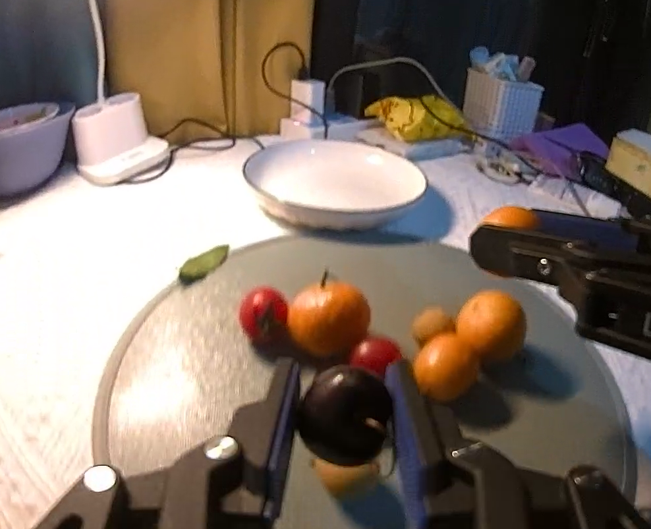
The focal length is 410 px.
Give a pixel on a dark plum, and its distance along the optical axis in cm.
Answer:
(346, 421), 10.1 cm

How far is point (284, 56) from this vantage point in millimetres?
483

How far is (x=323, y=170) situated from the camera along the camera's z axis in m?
0.43

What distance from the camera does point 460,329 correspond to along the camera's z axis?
0.705ft

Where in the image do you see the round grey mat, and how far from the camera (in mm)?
(186,375), 204 mm

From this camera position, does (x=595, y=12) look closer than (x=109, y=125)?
No

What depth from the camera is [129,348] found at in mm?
213

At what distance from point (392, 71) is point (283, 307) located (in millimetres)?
447

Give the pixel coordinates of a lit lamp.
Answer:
(111, 136)

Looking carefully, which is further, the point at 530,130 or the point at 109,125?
the point at 530,130

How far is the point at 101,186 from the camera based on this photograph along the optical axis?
38.8 cm

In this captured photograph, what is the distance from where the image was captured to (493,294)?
0.22 m

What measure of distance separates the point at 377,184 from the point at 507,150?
23.2 centimetres

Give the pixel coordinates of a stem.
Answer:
(325, 277)

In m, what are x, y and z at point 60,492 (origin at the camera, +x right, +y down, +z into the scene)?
(-0.124, 0.104, 0.135)

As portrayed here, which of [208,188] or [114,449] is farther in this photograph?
[208,188]

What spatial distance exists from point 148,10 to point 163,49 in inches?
2.24

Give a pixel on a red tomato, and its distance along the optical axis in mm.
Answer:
(263, 312), 213 mm

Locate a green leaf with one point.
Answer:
[205, 262]

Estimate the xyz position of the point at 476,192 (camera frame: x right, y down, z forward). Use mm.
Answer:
(173, -84, 437)

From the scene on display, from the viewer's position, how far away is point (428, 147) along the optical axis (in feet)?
1.67

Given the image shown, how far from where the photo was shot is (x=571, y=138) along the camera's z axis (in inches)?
21.22

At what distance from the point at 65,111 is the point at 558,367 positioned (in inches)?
21.12
